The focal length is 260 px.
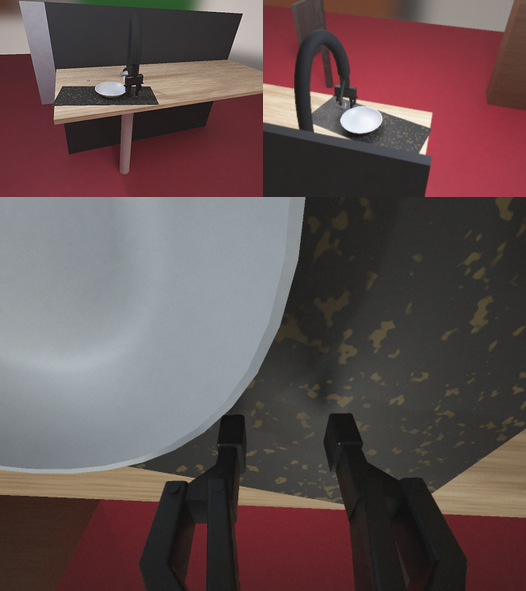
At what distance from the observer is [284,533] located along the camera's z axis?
237.2 centimetres

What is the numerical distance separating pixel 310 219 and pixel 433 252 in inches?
1.72

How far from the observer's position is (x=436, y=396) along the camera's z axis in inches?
5.07

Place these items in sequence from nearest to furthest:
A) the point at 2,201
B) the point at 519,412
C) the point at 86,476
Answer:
the point at 2,201 → the point at 519,412 → the point at 86,476

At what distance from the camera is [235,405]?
0.428 feet

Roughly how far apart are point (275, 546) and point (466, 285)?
2.92 meters

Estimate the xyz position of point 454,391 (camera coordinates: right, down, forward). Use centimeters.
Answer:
(9.3, -0.1, 12.6)

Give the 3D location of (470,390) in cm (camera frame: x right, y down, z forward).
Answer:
(10.1, -0.2, 12.6)

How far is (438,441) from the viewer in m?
0.15

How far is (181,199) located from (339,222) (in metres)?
0.05

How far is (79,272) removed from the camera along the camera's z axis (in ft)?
0.28

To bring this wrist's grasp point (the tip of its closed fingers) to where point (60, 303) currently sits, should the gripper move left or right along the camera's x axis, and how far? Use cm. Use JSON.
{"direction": "left", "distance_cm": 8.3}

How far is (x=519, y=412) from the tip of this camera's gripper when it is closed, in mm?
126

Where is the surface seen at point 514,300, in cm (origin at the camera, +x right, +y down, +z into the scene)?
(9.6, -3.5, 9.8)

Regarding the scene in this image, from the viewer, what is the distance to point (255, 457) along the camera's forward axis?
15.8 centimetres

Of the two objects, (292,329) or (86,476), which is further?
(86,476)

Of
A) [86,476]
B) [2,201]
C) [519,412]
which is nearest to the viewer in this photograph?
[2,201]

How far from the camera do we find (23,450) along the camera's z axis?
0.346ft

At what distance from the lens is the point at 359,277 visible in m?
0.09

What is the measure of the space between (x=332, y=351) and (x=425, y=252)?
0.05 m

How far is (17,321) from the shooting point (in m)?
0.10

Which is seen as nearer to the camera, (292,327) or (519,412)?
(292,327)

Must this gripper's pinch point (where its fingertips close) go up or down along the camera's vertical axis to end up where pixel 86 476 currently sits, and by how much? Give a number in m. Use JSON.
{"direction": "down", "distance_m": 0.036}

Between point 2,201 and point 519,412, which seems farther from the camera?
point 519,412

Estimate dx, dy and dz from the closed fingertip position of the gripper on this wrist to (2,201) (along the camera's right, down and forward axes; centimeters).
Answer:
(-8.6, -7.2, -4.8)

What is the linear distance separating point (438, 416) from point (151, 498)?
192 mm
